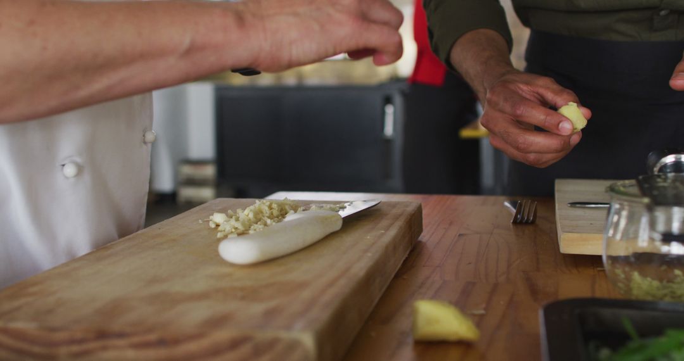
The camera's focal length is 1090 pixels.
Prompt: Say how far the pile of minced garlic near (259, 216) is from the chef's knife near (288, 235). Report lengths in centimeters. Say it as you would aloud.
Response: Sixteen centimetres

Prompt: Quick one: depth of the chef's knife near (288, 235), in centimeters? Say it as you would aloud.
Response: One hundred eight centimetres

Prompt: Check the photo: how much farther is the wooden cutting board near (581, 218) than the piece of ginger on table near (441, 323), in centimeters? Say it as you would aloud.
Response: Thirty centimetres

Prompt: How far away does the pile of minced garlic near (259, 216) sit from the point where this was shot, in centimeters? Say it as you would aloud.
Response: One hundred twenty-three centimetres

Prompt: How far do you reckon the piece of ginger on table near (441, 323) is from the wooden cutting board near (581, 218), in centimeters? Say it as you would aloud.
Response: Thirty-six centimetres

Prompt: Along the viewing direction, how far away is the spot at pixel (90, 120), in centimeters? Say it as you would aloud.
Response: One hundred nineteen centimetres

